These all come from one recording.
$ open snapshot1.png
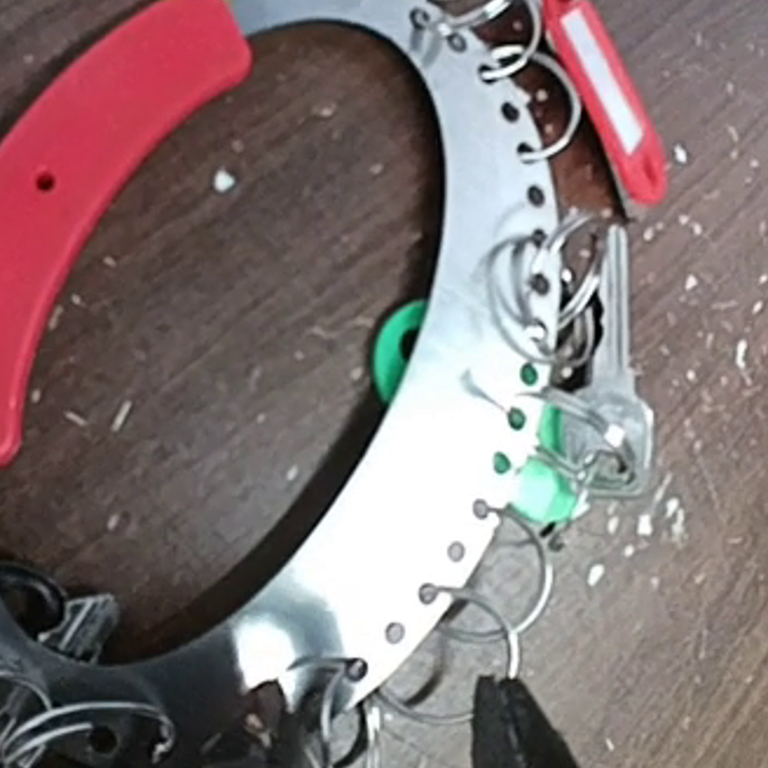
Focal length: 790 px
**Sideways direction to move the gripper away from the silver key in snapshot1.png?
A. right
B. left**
B

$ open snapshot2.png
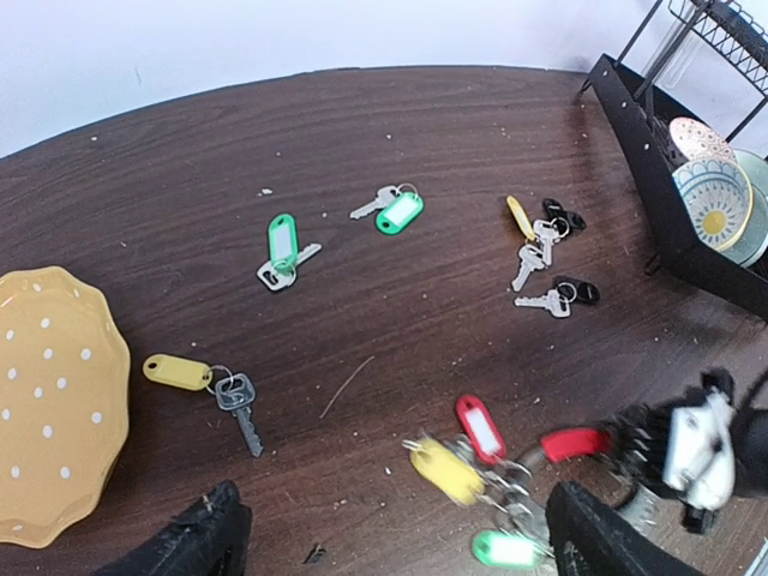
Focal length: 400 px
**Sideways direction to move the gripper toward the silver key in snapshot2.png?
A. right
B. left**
B

